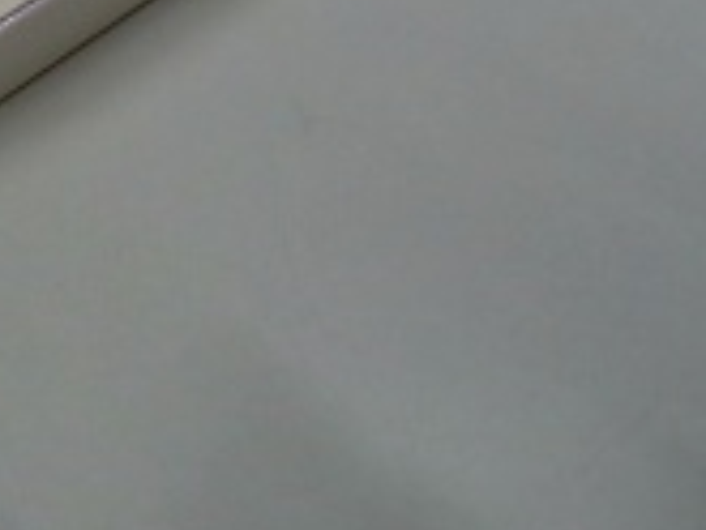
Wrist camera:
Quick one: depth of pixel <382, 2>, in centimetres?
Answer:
Depth: 18.5 cm.
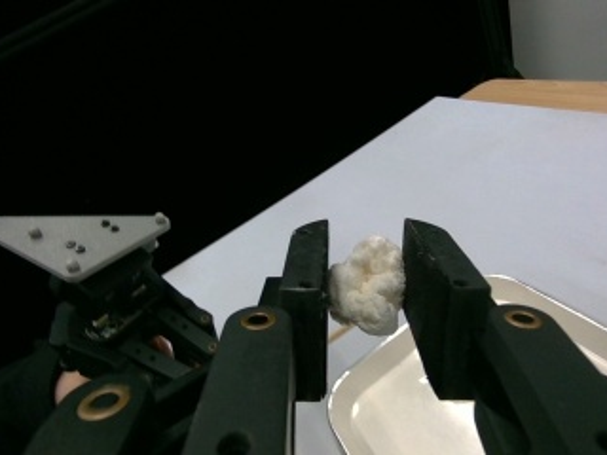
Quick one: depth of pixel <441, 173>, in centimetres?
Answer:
Depth: 43.9 cm.
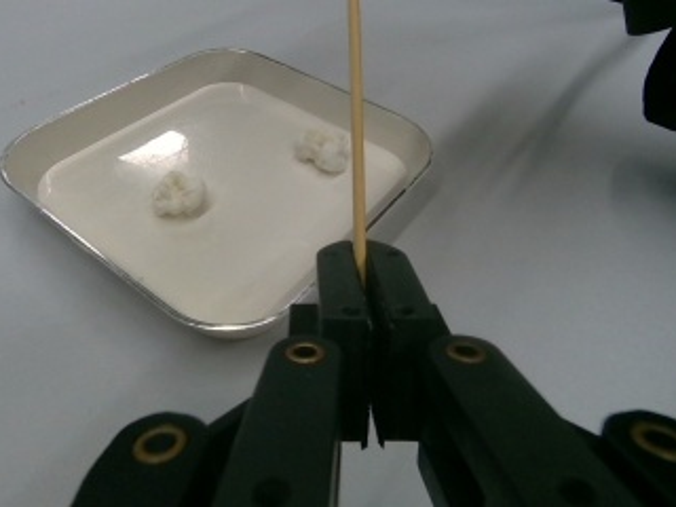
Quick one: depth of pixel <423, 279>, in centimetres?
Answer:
Depth: 18.9 cm.
